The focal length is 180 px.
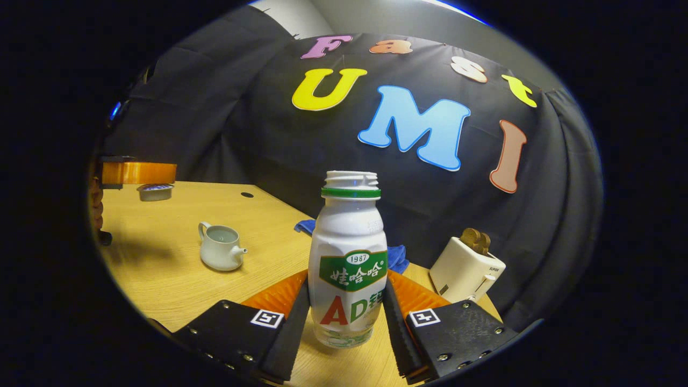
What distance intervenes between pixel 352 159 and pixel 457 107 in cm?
44.0

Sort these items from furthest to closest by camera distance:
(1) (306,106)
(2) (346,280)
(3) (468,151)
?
(1) (306,106) → (3) (468,151) → (2) (346,280)

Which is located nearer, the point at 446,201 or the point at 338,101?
the point at 446,201

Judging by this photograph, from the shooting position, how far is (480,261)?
0.833 feet

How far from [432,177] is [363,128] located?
0.284 meters

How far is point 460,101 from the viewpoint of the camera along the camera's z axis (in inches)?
16.38

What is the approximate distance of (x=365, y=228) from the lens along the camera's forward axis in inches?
3.75

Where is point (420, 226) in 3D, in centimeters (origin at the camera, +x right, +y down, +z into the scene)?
(23.5, 9.9, 49.4)

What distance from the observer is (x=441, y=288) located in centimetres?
32.7

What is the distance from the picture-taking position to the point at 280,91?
0.633 metres

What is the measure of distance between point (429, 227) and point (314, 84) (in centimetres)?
78.2

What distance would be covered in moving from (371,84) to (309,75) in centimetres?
31.9

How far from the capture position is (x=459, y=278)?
0.925ft

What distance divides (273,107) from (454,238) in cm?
91.4

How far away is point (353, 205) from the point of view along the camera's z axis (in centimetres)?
9.8

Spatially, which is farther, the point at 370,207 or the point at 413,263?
the point at 413,263

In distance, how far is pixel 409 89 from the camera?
18.54 inches

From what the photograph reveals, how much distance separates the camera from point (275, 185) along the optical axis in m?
0.671

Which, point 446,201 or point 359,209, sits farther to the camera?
point 446,201

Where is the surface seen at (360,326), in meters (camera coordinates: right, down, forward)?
(0.012, 0.113, 0.097)

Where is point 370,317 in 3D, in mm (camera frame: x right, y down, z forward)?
(19, 104, 100)

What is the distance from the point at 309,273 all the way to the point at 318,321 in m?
0.052

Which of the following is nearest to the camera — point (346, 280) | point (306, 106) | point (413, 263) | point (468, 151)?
point (346, 280)
